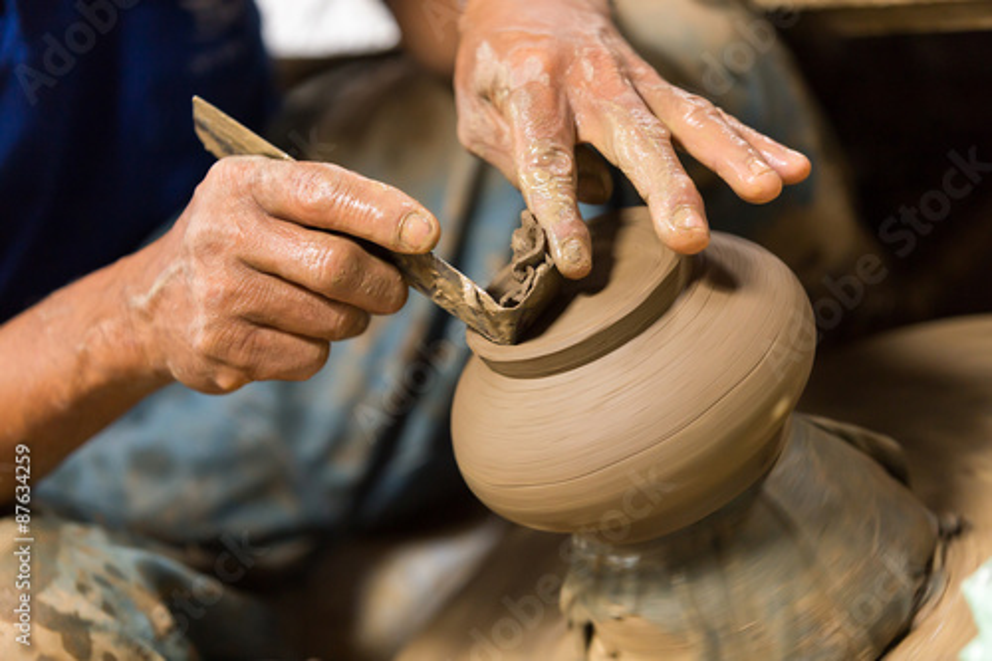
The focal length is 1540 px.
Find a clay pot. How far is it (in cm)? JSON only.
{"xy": [639, 388], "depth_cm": 65.8}
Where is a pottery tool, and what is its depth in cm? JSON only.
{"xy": [427, 268], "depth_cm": 67.8}
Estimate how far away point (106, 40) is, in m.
0.954
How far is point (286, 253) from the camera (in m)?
0.694
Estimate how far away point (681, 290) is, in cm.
68.7
